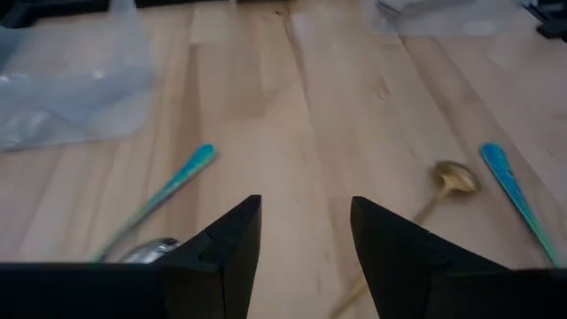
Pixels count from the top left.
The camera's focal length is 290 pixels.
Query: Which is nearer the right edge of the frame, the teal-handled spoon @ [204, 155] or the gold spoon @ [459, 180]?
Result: the gold spoon
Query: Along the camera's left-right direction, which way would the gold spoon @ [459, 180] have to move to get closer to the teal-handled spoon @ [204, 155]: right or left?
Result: left
